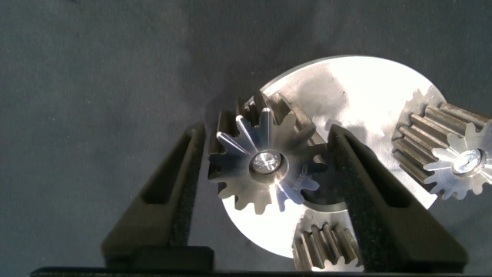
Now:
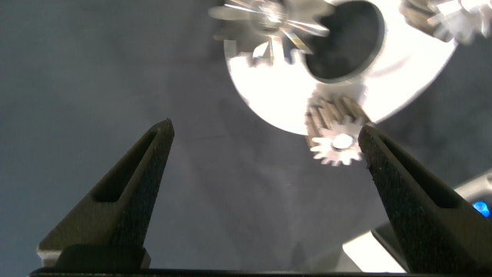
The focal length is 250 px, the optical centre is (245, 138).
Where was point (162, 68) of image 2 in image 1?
[146, 181]
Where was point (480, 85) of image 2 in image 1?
[471, 220]
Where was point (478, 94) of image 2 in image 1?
[471, 228]
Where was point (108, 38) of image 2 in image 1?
[92, 150]
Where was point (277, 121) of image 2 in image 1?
[265, 243]
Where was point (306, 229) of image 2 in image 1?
out of view
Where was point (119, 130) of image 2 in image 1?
[86, 237]
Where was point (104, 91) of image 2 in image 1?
[77, 197]
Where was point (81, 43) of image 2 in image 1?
[62, 151]
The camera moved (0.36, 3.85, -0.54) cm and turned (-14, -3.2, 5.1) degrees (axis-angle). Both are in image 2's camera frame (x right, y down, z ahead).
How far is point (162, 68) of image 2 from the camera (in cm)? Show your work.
In image 1: (146, 181)
Lens distortion: small
Corrected for the turn = (146, 181) rotated by (14, 3.2, -5.1) degrees = (165, 127)
Disparity in y = 127 - 68 = 59 px
Pixels from centre = 127 - 138 = -11 px
Depth = (focal length * move down - pixels from centre * move ahead) / disparity = (250 * 3.85 - (-11) * (-0.54)) / 59 = (962.5 - 5.94) / 59 = 956.56 / 59 = 16.2 cm
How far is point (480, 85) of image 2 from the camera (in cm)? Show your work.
In image 1: (471, 220)
Lens distortion: small
Corrected for the turn = (471, 220) rotated by (14, 3.2, -5.1) degrees = (492, 138)
Disparity in y = 138 - 85 = 53 px
Pixels from centre = 138 - 138 = 0 px
Depth = (focal length * move down - pixels from centre * move ahead) / disparity = (250 * 3.85 - 0 * (-0.54)) / 53 = (962.5 - 0) / 53 = 962.5 / 53 = 18.2 cm
